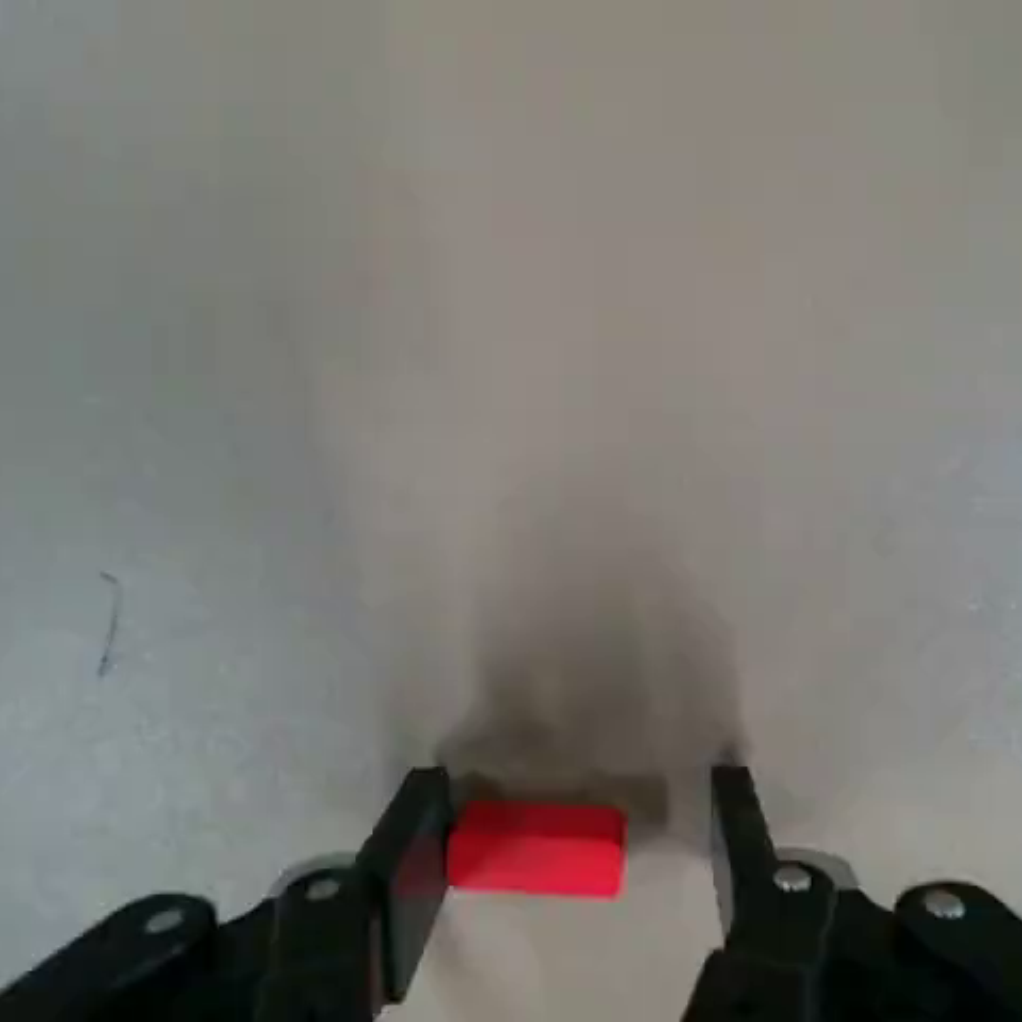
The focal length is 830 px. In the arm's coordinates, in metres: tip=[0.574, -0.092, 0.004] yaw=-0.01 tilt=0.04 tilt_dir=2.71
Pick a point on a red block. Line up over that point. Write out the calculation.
Red block: at (507, 846)
Spot straight below the gripper: (585, 803)
Offset right in the picture ≈ -0.014 m
Offset up in the picture ≈ -0.004 m
Picture right, in the arm's axes = (cos(yaw), sin(yaw)) = (cos(-0.01), sin(-0.01)) = (1.000, -0.010)
Picture up, in the arm's axes = (-sin(yaw), cos(yaw)) = (0.010, 1.000)
Move = offset right * picture right + offset up * picture up = -0.014 * (1.000, -0.010) + (-0.004) * (0.010, 1.000) = (-0.014, -0.004) m
New position = tip + move = (0.574, -0.092) + (-0.014, -0.004) = (0.560, -0.096) m
Length of the move = sqrt((-0.014)^2 + (-0.004)^2) = 0.015 m
Lined up to begin with (within 0.02 m)? 0.015 < 0.02, so yes
